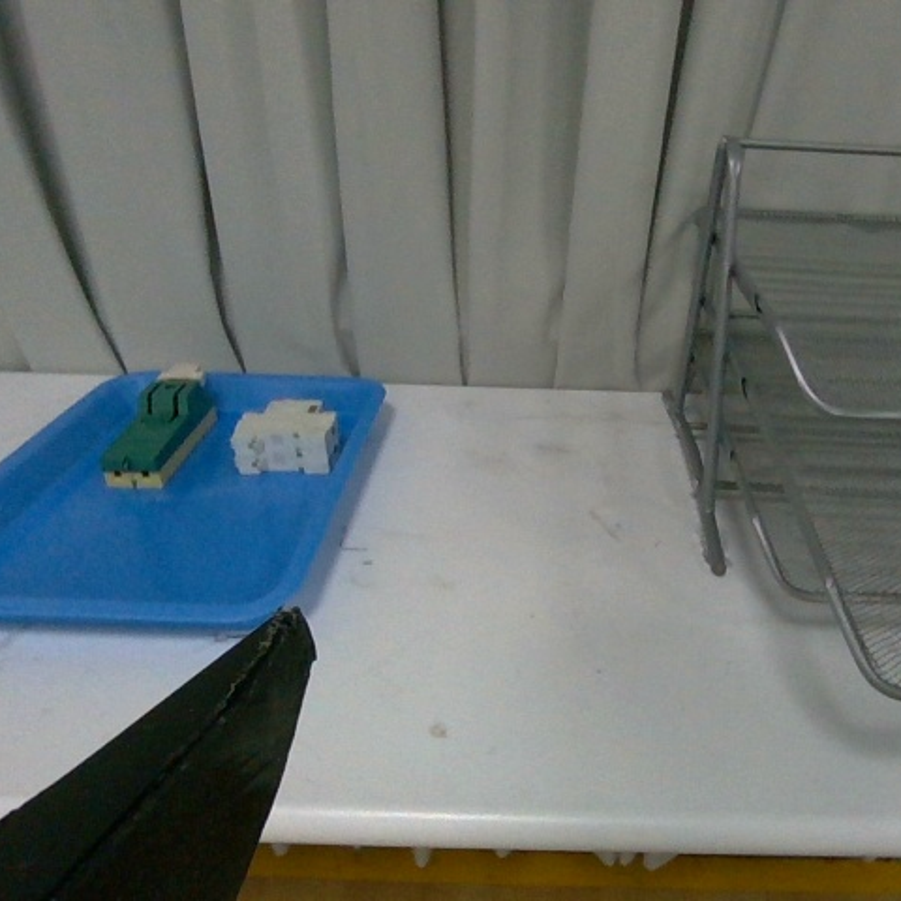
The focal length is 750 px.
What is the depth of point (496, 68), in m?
0.581
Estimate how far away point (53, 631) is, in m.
0.454
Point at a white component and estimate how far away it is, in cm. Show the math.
Location: (291, 436)
Edges: (233, 437), (336, 437)
Size in the image = 336 − 233 = 103 px
True size ≈ 8.4 cm
Distance from the camera = focal length × true size ÷ size in the image = 750 × 8.4 ÷ 103 = 61.2 cm
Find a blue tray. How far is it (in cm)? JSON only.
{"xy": [36, 545], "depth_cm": 53.6}
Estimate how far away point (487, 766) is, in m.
0.381
